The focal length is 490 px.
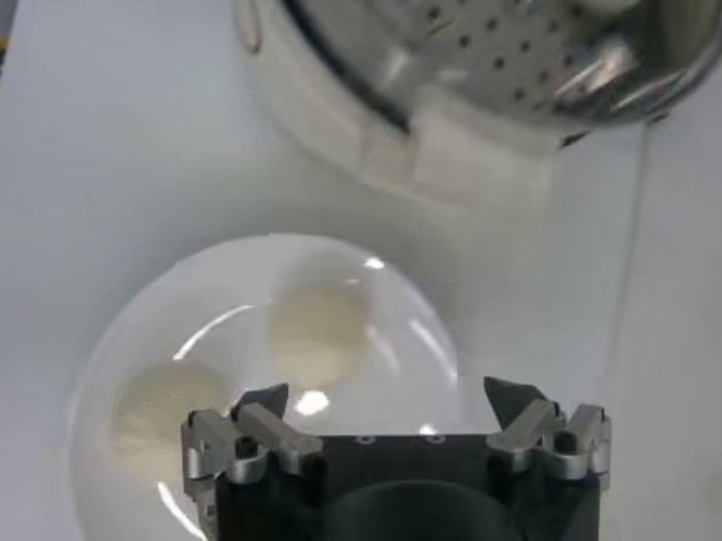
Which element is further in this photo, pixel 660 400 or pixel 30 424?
pixel 660 400

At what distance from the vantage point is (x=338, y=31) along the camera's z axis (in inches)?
9.48

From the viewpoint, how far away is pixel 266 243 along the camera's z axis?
36.7 cm

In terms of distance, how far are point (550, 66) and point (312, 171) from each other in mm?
196

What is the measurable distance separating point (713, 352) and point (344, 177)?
17.84 inches

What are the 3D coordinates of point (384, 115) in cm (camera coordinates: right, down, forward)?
(1.3, -8.4, 26.5)

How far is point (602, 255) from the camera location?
0.510 metres

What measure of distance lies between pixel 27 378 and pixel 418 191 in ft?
0.988

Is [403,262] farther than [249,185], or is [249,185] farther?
[403,262]

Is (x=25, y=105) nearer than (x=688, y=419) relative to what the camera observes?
Yes

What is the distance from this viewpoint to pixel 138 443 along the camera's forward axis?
35.4 centimetres

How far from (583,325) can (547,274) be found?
0.231 ft

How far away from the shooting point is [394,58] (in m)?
0.228

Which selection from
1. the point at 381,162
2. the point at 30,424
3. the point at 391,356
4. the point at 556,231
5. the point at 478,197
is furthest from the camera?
the point at 556,231

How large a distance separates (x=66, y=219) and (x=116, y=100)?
95 mm

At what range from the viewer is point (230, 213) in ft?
1.269

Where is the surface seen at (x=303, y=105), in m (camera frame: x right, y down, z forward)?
(-0.039, -0.113, 0.333)

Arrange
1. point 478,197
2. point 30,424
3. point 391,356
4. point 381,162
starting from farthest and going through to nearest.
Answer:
point 391,356, point 30,424, point 381,162, point 478,197

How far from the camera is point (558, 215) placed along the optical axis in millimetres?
492

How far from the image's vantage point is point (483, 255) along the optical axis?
1.516 feet

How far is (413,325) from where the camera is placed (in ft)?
1.363

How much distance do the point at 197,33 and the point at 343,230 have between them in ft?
0.628

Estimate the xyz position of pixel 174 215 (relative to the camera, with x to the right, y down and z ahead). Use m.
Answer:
(-0.143, -0.042, 0.373)
